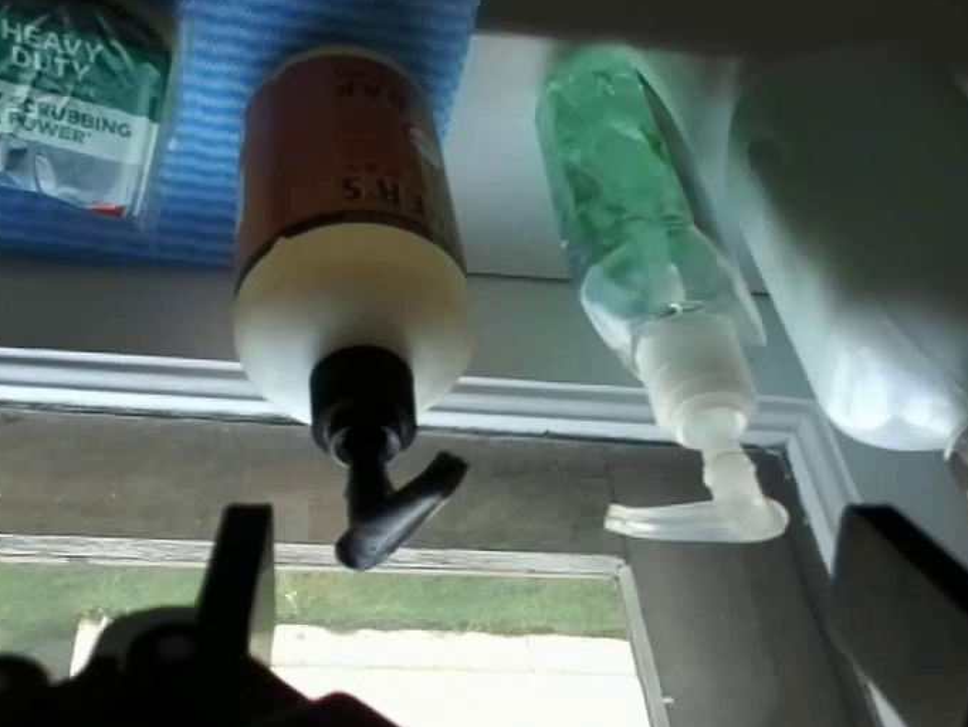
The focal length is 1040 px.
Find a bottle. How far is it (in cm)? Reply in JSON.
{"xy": [666, 298], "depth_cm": 29.0}
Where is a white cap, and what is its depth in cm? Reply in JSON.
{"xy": [690, 355], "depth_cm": 28.2}
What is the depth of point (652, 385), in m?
0.29
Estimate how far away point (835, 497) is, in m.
0.39
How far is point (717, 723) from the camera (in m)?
0.42
